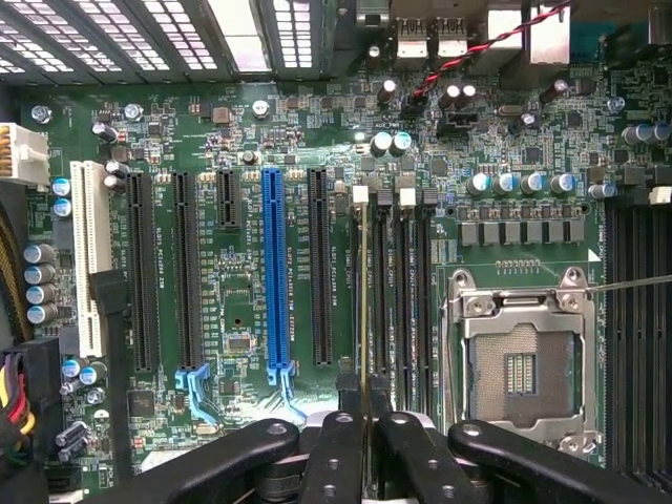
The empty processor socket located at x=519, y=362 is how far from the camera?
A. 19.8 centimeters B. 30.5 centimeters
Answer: A. 19.8 centimeters
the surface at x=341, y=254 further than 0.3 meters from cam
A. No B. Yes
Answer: A. No
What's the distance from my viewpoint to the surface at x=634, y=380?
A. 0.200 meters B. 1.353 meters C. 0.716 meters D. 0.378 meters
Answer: A. 0.200 meters
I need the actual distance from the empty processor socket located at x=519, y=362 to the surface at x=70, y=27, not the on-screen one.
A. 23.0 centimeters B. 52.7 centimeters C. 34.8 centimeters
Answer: A. 23.0 centimeters
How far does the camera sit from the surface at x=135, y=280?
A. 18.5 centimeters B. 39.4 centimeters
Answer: A. 18.5 centimeters
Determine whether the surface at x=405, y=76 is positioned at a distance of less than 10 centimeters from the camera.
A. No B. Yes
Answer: A. No
